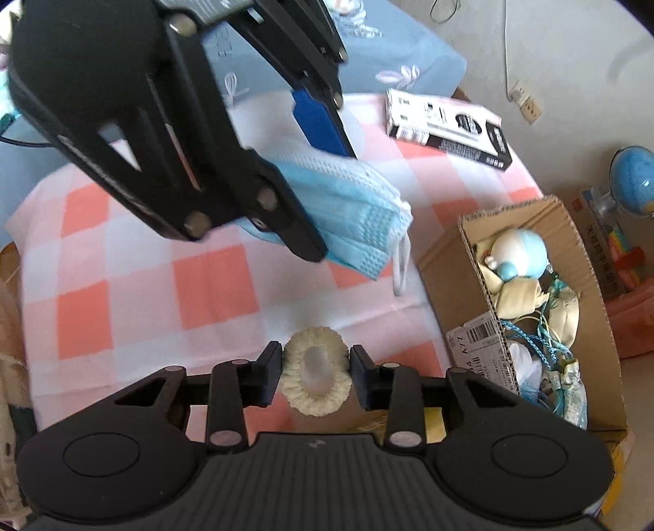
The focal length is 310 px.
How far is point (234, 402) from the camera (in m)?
0.072
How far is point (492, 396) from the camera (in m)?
0.072
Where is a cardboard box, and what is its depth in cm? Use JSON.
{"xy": [453, 279], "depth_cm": 18.4}
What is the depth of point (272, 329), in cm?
20.3
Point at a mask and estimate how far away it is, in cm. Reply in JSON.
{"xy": [359, 214], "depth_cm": 11.1}
